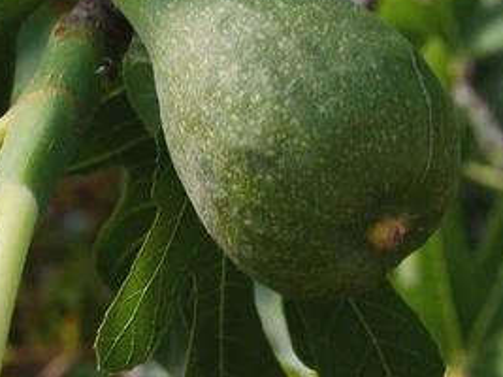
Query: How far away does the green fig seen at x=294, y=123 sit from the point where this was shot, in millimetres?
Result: That's 339 millimetres.
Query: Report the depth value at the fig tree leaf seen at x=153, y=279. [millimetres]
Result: The depth is 367 millimetres.
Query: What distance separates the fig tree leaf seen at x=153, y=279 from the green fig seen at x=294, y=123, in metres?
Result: 0.046 metres or so.
